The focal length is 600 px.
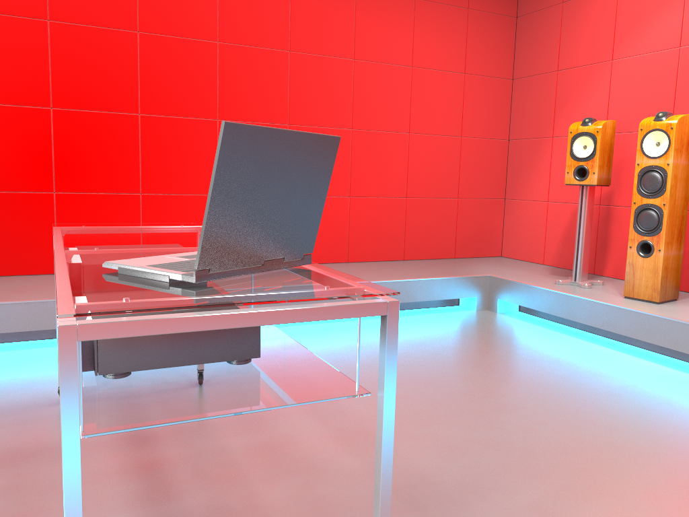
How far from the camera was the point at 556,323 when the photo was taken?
3.85 meters

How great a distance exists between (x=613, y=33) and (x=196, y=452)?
12.7ft

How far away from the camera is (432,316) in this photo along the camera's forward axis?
396 cm

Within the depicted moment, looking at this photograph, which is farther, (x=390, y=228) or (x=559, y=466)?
(x=390, y=228)

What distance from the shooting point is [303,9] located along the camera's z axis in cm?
414

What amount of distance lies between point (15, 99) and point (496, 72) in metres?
3.55

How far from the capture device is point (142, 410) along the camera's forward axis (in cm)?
103

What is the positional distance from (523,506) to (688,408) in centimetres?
120

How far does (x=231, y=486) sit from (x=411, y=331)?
6.47 ft

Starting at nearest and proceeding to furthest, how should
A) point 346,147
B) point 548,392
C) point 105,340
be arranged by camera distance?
1. point 105,340
2. point 548,392
3. point 346,147

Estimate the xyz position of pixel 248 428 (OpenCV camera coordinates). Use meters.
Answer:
(-0.34, 0.60, 2.11)

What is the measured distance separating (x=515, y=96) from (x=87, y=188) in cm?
342

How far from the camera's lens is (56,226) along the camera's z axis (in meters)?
2.10

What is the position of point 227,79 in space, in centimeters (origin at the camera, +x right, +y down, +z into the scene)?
(-78, -120, 398)

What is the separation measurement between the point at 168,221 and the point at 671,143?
302cm

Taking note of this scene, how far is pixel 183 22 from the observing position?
3.81 m

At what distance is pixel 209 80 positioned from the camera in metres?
3.93

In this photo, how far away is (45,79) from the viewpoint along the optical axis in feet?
11.5

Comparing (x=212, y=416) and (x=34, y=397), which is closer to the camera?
(x=212, y=416)

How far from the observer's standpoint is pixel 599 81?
4.23 meters

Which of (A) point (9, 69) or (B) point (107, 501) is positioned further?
(A) point (9, 69)

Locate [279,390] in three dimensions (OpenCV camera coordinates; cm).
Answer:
(-13, 25, 115)

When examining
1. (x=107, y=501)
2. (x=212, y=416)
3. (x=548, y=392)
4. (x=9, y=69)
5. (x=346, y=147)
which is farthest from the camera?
(x=346, y=147)
